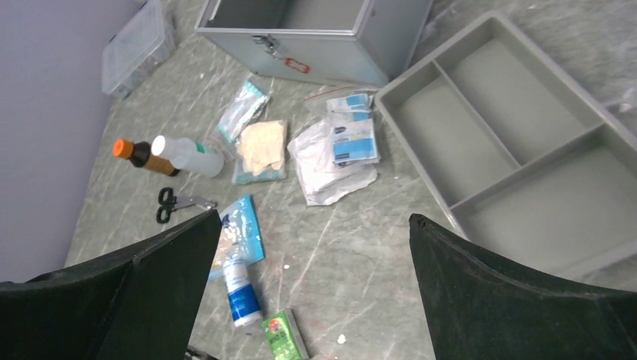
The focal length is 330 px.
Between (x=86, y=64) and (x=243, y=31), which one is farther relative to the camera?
(x=86, y=64)

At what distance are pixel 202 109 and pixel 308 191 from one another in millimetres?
299

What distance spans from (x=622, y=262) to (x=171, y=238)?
12.34 inches

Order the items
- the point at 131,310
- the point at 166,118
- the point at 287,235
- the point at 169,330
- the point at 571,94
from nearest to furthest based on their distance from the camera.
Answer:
the point at 131,310 → the point at 169,330 → the point at 571,94 → the point at 287,235 → the point at 166,118

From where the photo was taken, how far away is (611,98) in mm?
274

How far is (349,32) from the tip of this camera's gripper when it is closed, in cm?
20.0

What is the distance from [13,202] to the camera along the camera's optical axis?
2.143 ft

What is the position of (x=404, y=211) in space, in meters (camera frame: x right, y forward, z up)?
(0.084, 0.342, -0.035)

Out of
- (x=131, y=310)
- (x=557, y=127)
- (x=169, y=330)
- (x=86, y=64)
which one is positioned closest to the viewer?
(x=131, y=310)

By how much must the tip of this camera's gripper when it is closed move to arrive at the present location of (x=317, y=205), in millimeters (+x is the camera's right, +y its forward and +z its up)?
(-3, 250, -15)

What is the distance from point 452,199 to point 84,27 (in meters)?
0.890

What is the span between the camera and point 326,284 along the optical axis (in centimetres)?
36.9

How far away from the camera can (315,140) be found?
41.1cm

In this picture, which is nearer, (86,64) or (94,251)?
(94,251)

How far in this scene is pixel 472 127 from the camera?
1.072 feet

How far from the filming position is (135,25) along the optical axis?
704 millimetres

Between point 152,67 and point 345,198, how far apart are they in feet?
1.836

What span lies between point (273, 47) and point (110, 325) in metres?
0.338

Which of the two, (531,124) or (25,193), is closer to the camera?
(531,124)

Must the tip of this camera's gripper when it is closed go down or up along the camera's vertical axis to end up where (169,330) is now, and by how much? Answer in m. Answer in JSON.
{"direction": "down", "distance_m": 0.030}

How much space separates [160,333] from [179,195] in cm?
48.9

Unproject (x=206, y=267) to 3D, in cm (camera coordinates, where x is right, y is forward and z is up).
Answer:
(-4.9, 13.5, -3.7)

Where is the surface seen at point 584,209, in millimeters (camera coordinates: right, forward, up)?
(213, 265, -26)

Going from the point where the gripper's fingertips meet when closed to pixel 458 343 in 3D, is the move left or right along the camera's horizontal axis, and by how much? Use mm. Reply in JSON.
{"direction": "right", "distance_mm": 45}

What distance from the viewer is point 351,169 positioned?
36.3 centimetres

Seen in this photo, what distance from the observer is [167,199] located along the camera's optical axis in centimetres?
55.3

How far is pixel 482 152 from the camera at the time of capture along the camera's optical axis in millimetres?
316
